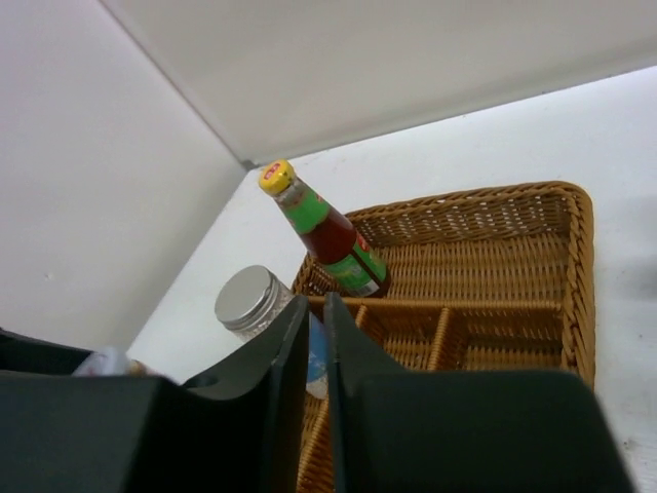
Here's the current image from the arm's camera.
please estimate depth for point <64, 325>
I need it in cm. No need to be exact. I'd say 70cm.
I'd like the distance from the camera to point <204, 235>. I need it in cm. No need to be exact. It's about 92cm away.
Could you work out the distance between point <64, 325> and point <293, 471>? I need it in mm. About 759mm apart.
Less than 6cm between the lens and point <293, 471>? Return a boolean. false
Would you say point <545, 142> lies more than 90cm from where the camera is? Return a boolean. false
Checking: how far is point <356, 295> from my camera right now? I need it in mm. About 443mm.
